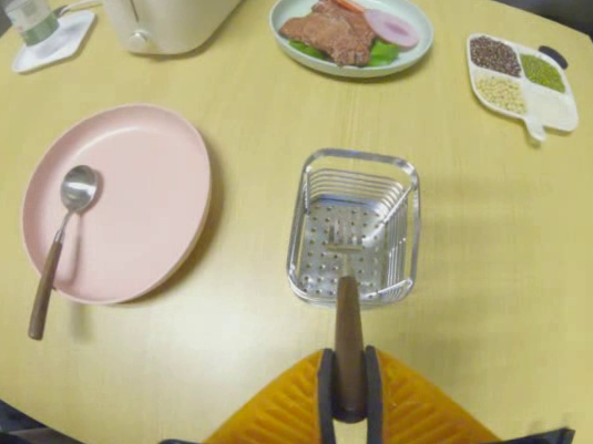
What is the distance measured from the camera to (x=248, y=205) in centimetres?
32.8

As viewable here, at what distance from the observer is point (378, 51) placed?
1.171 ft

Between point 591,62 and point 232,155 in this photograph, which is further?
point 591,62

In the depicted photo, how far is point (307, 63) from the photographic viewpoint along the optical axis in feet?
1.210

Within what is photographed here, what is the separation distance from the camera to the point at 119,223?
12.54 inches

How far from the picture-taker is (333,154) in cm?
22.1

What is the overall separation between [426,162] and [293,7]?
1.011 ft

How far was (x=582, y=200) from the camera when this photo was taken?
0.323 metres

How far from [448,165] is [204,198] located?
0.238 meters

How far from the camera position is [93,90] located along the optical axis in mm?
387

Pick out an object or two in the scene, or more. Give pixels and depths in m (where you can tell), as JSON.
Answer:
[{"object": "pink plate", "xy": [141, 205], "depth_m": 0.323}, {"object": "fork", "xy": [347, 321]}, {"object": "wire cutlery holder", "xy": [355, 227]}]

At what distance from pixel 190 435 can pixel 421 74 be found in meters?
0.499

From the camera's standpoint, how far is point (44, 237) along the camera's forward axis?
30.5 centimetres

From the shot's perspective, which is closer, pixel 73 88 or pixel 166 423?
pixel 166 423

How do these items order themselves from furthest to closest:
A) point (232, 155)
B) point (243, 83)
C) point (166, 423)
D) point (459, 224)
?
point (243, 83) → point (232, 155) → point (459, 224) → point (166, 423)

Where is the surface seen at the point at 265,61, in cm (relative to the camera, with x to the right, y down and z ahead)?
(-4.3, -21.8, 39.5)

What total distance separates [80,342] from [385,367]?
0.291 m

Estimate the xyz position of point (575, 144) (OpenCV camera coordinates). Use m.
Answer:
(0.349, -0.114, 0.350)
